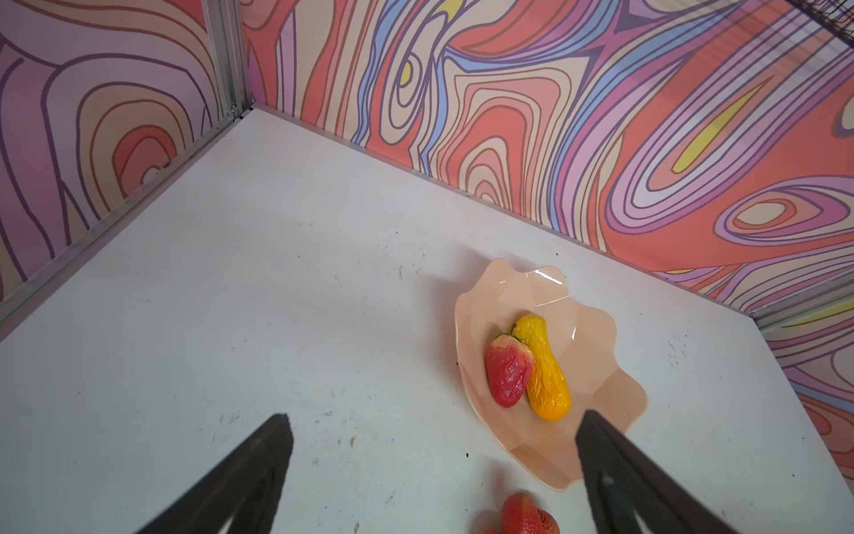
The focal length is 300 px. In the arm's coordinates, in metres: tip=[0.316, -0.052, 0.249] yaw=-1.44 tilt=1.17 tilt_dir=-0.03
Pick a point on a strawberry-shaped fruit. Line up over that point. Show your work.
Strawberry-shaped fruit: pixel (508, 358)
Going straight down, the gripper lands at: (331, 492)
Offset right in the picture ≈ 0.167 m
Offset up in the picture ≈ 0.114 m
Picture right, in the arm's axes = (cos(yaw), sin(yaw)) = (cos(-1.44), sin(-1.44)) = (0.130, -0.991)
Picture up, in the arm's axes = (-sin(yaw), cos(yaw)) = (0.991, 0.130)
Move = offset right × picture right + offset up × picture up = 0.167 × (0.130, -0.991) + 0.114 × (0.991, 0.130) = (0.135, -0.151) m
Goal = tip + move = (0.316, -0.052) + (0.135, -0.151) = (0.451, -0.203) m
Length of the move = √(0.135² + (-0.151)²) = 0.203 m
Lined up before moving (within 0.02 m)? 0.203 ≥ 0.02, so no
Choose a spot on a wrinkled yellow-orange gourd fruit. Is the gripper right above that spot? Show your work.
Wrinkled yellow-orange gourd fruit: pixel (549, 399)
Going straight down, the gripper lands at: (331, 492)
Offset right in the picture ≈ 0.222 m
Offset up in the picture ≈ 0.081 m
Picture right, in the arm's axes = (cos(yaw), sin(yaw)) = (cos(-1.44), sin(-1.44)) = (0.130, -0.991)
Picture up, in the arm's axes = (-sin(yaw), cos(yaw)) = (0.991, 0.130)
Move = offset right × picture right + offset up × picture up = 0.222 × (0.130, -0.991) + 0.081 × (0.991, 0.130) = (0.109, -0.209) m
Goal = tip + move = (0.316, -0.052) + (0.109, -0.209) = (0.425, -0.261) m
Length of the move = √(0.109² + (-0.209)²) = 0.236 m
Lined up (within 0.02 m)? 0.236 ≥ 0.02, so no
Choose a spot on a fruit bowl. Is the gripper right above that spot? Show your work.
Fruit bowl: pixel (508, 293)
Going straight down, the gripper lands at: (331, 492)
Offset right in the picture ≈ 0.197 m
Offset up in the picture ≈ 0.213 m
Picture right, in the arm's axes = (cos(yaw), sin(yaw)) = (cos(-1.44), sin(-1.44)) = (0.130, -0.991)
Picture up, in the arm's axes = (-sin(yaw), cos(yaw)) = (0.991, 0.130)
Move = offset right × picture right + offset up × picture up = 0.197 × (0.130, -0.991) + 0.213 × (0.991, 0.130) = (0.237, -0.168) m
Goal = tip + move = (0.316, -0.052) + (0.237, -0.168) = (0.553, -0.220) m
Length of the move = √(0.237² + (-0.168)²) = 0.291 m
Lined up (within 0.02 m)? 0.291 ≥ 0.02, so no
